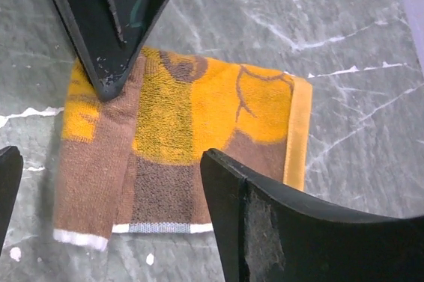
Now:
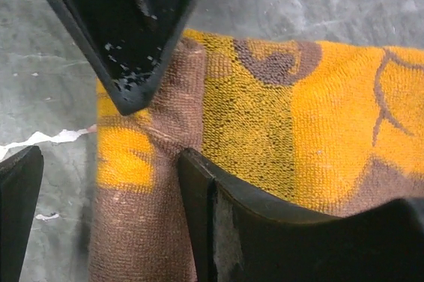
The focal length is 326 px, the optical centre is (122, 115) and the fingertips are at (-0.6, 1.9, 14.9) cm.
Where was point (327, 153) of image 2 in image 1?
[210, 124]
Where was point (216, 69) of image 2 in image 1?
[148, 68]
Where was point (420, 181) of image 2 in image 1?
[261, 145]
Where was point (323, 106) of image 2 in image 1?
[208, 96]
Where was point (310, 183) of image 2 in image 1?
[201, 142]
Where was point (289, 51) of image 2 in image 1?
[190, 61]
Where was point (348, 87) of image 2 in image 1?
[222, 86]
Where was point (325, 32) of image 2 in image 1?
[212, 55]
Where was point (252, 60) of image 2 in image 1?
[169, 65]
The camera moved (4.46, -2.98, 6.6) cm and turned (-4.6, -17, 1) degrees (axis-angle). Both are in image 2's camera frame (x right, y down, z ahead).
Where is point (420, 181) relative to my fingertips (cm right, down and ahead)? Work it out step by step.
Same point in image 1: (261, 145)
Lens distortion: small
With the camera's turn undone = (261, 145) rotated by (4.6, 17, -1) degrees = (396, 118)
Shift in y = 118 - 181 = -63 px
Pixels from centre = 118 - 115 = 3 px
Depth = (focal length · move down - pixels from centre · move ahead) / shift = (326 · (-2.98) - 3 · 6.6) / (-63) = (-971.48 - 19.8) / (-63) = -991.28 / (-63) = 15.7 cm
Right of the camera ≈ 14.5 cm
Down from the camera ≈ 3.2 cm
Offset = (right, down, depth) - fingertips = (14.5, 3.2, 15.7) - (-0.6, 1.9, 14.9) = (15.1, 1.3, 0.8) cm
Would closing now pinch that exact spot? no
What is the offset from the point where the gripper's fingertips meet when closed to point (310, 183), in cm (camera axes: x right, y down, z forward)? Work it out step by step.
Same point in image 1: (201, 142)
Lens distortion: small
With the camera's turn undone = (201, 142) rotated by (4.6, 17, -1) degrees = (315, 115)
Shift in y = 115 - 183 = -68 px
Pixels from centre = 115 - 115 = 0 px
Depth = (focal length · move down - pixels from centre · move ahead) / shift = (326 · (-2.98) - 0 · 6.6) / (-68) = (-971.48 - 0) / (-68) = -971.48 / (-68) = 14.3 cm
Right of the camera = (x - centre x) · depth / focal length = (310 - 122) · 14.3 / 326 = 8.2 cm
Down from the camera = (y - centre y) · depth / focal length = (183 - 115) · 14.3 / 326 = 3.0 cm
Offset = (right, down, depth) - fingertips = (8.2, 3.0, 14.3) - (-0.6, 1.9, 14.9) = (8.8, 1.1, -0.6) cm
Would closing now pinch that exact spot? no
